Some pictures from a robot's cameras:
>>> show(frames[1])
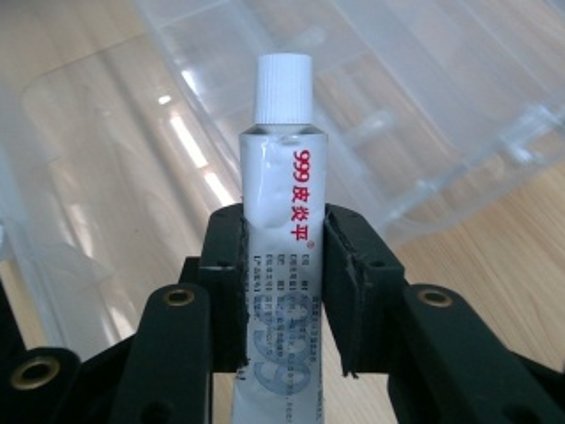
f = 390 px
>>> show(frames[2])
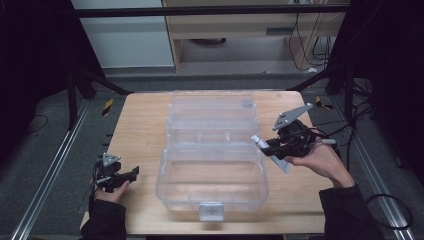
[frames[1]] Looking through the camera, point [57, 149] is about 32 cm away.
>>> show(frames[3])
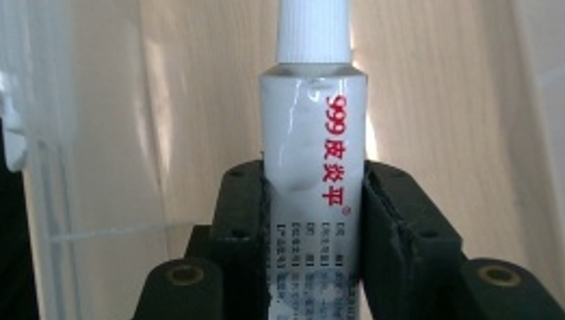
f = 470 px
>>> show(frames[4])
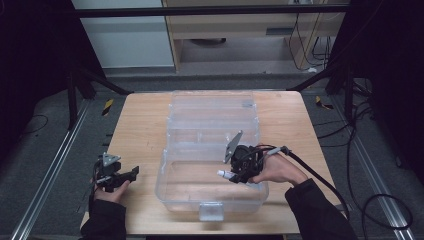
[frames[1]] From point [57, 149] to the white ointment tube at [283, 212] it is 31 cm.
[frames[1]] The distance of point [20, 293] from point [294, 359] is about 28 cm.
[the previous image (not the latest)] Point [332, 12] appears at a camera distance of 9 cm.
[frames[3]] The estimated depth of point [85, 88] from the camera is 22 cm.
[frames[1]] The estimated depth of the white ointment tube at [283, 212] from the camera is 9 cm.
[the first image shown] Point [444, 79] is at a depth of 39 cm.
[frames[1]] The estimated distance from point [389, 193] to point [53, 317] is 29 cm.
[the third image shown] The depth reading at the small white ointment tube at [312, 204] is 9 cm.
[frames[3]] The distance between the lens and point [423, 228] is 8 cm.
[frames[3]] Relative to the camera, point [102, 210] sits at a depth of 21 cm.
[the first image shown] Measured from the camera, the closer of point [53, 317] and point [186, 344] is point [186, 344].
